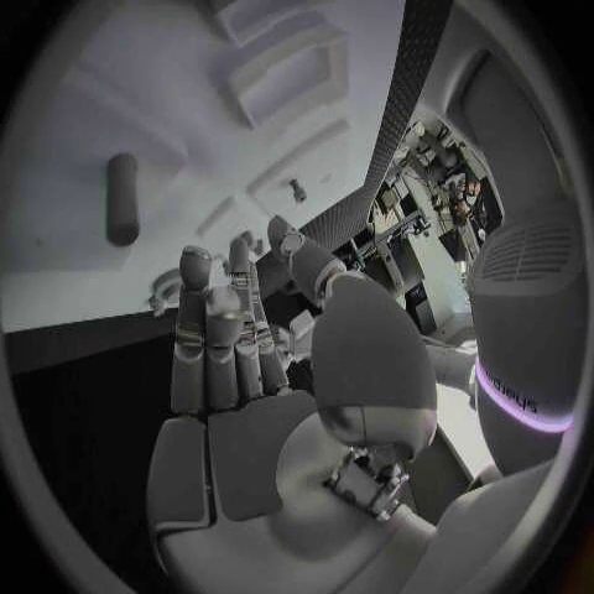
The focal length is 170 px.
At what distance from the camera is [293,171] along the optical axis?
0.15 meters

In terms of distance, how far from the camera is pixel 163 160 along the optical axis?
0.07 m

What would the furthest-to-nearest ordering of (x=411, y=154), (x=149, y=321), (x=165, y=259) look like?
(x=411, y=154)
(x=149, y=321)
(x=165, y=259)

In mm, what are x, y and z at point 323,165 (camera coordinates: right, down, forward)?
(34, -116, 161)

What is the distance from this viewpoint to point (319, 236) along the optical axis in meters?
0.43

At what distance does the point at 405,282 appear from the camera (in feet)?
3.84

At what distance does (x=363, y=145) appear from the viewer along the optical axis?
0.16 m

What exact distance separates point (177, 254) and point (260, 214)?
10.4 centimetres

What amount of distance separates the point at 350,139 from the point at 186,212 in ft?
0.58

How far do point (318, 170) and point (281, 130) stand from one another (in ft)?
0.24

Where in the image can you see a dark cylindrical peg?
[121, 197]

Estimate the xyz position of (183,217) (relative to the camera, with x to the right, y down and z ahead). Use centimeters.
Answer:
(-9.8, -5.7, 12.5)

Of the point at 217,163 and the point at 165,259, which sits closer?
the point at 217,163

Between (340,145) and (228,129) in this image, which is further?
(340,145)

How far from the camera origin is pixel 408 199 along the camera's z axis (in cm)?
114.4

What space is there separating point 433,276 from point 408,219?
2.67 metres

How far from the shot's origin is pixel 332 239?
525 mm

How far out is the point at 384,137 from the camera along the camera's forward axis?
0.17 m
